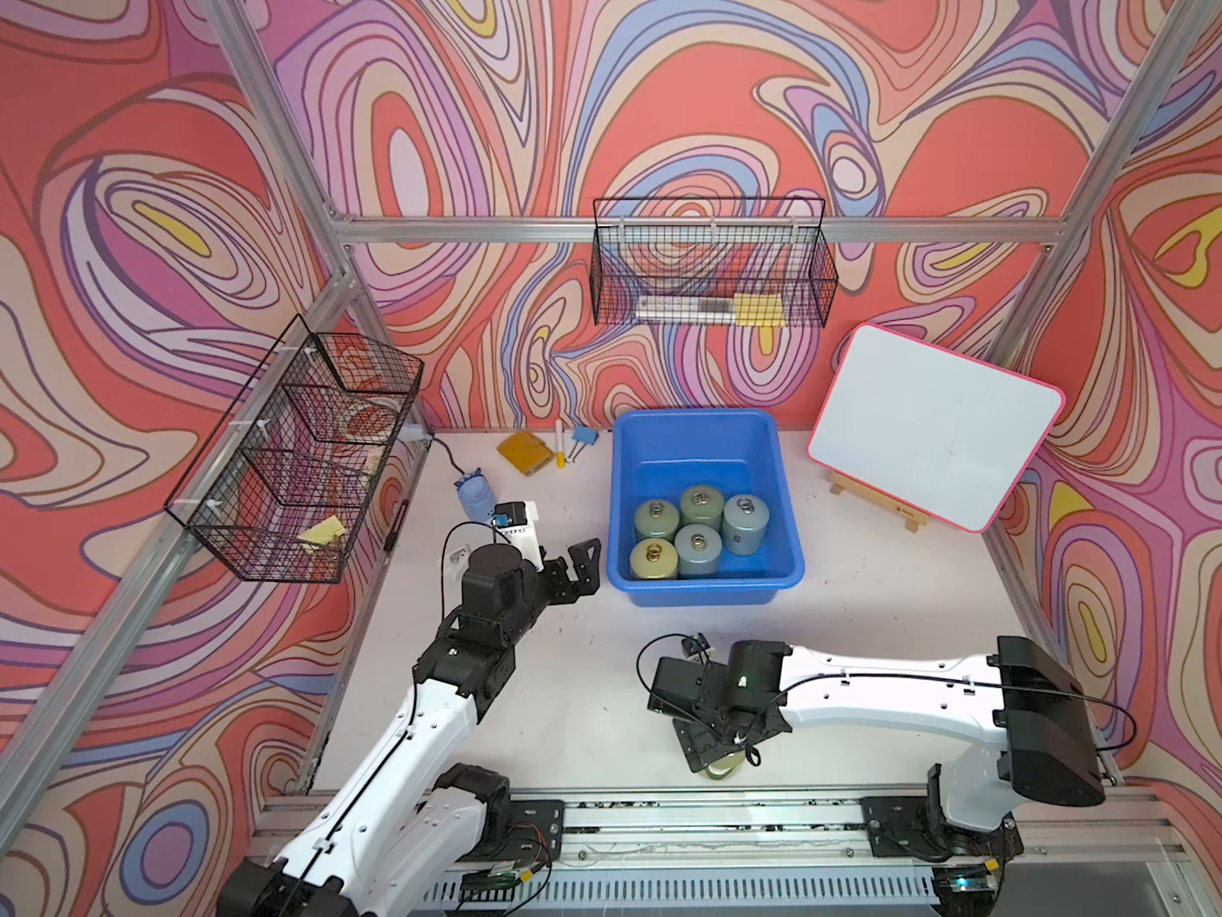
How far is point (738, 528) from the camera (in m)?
0.973
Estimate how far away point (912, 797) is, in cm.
76.8
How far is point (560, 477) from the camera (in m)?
1.157
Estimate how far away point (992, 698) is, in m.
0.434
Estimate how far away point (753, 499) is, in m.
0.991
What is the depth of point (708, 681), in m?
0.582
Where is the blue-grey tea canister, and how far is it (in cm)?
(698, 547), 92.7 cm
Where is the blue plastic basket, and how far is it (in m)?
(655, 455), 1.148 m
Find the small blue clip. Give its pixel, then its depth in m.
(583, 435), 1.214 m
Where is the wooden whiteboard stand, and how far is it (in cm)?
(839, 484), 108.0 cm
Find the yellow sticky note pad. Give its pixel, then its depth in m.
(528, 454), 1.175 m
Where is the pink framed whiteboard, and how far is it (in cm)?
(948, 449), 97.4 cm
